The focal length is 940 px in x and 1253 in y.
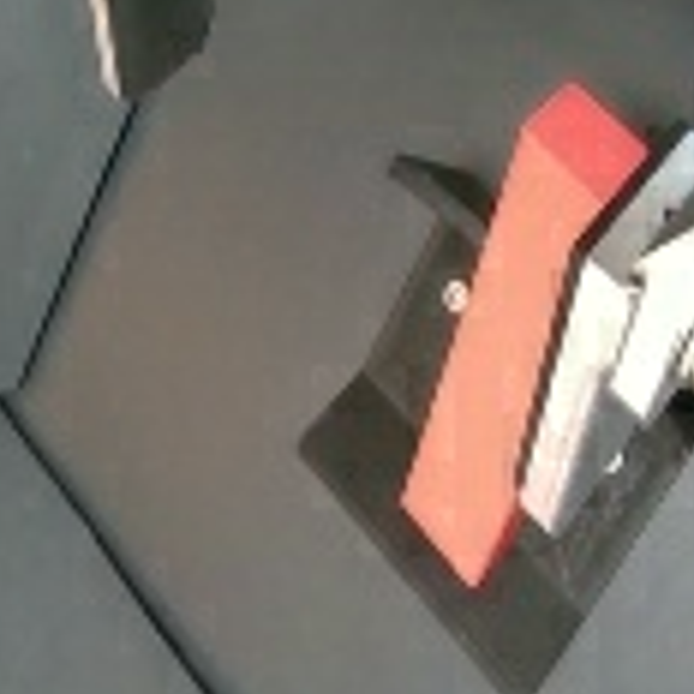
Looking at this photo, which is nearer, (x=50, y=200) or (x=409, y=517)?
(x=409, y=517)

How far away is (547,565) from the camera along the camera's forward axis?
371 mm

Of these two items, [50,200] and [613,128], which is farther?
[50,200]

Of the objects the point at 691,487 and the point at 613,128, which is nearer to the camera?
the point at 613,128

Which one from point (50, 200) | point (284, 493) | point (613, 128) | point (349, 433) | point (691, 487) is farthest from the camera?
point (50, 200)

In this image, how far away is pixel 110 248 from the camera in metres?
0.47

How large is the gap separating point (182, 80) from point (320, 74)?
74 millimetres

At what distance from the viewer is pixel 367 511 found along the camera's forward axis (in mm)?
374

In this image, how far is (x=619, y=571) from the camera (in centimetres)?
36.7

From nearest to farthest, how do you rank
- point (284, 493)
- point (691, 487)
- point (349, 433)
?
1. point (691, 487)
2. point (349, 433)
3. point (284, 493)

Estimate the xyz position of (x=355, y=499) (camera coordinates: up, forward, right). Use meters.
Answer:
(-0.046, 0.375, 0.003)

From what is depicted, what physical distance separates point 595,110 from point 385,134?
0.474ft

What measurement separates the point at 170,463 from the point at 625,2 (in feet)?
0.84

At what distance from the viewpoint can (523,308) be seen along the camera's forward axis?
286 mm

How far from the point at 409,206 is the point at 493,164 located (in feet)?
0.12

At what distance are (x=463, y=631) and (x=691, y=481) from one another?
95 millimetres

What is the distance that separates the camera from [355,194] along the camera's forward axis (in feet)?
1.34

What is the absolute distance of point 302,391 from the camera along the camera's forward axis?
1.394 feet

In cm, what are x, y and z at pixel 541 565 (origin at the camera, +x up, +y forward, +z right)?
(-6.5, 37.2, 7.7)

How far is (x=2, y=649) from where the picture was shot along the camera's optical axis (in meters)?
0.45

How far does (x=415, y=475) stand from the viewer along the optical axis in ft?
1.18

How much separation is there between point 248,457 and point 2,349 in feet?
0.49

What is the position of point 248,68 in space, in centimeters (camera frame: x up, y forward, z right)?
(9.5, 43.0, -4.5)
